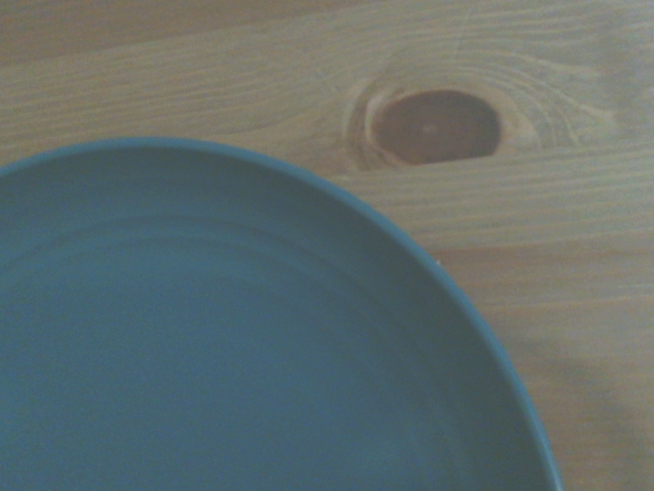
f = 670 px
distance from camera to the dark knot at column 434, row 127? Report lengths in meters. about 0.165m
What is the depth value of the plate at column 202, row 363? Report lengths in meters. about 0.163m
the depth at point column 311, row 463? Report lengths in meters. about 0.151m
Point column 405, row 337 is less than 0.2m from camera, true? yes
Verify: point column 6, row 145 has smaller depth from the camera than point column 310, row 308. no
